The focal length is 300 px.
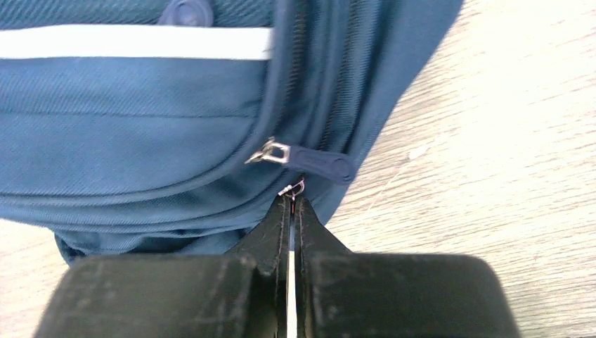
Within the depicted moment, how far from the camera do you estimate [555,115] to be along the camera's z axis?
173 mm

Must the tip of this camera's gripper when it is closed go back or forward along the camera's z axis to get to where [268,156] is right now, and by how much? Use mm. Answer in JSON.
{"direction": "back", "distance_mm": 26}

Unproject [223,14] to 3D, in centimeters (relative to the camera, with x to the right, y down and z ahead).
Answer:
(-2.6, -5.4, 10.5)

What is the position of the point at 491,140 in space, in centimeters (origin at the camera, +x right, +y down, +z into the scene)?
(11.7, -1.8, 18.3)

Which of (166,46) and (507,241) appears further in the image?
(507,241)

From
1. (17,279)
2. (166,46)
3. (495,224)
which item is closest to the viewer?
(166,46)

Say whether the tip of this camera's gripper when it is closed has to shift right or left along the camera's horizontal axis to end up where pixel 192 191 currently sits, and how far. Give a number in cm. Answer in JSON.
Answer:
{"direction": "left", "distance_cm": 4.5}

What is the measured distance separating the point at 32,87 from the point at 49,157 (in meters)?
0.026

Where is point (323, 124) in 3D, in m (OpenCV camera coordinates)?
(0.011, -0.021, 0.141)

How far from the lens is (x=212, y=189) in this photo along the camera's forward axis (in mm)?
138

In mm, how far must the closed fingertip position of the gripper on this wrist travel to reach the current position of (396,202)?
88

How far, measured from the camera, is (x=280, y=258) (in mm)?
77

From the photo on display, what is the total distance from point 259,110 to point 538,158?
6.71 inches

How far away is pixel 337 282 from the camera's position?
1.29 inches

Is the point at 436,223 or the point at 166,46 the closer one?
the point at 166,46

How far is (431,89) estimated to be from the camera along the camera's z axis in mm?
184

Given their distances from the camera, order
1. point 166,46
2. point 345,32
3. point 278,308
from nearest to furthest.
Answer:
1. point 278,308
2. point 166,46
3. point 345,32

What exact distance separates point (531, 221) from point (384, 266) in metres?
0.207

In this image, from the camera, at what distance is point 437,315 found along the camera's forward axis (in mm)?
31

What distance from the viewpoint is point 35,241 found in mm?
291

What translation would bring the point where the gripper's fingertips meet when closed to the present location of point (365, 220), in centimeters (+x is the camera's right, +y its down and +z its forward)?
(4.9, 1.9, 6.3)

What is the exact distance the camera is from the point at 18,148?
0.114m

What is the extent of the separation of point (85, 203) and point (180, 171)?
4.5 centimetres

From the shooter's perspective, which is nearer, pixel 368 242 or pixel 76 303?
pixel 76 303

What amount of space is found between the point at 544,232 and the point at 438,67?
123 millimetres

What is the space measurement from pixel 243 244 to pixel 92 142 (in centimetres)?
7.7

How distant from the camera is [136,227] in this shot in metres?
0.147
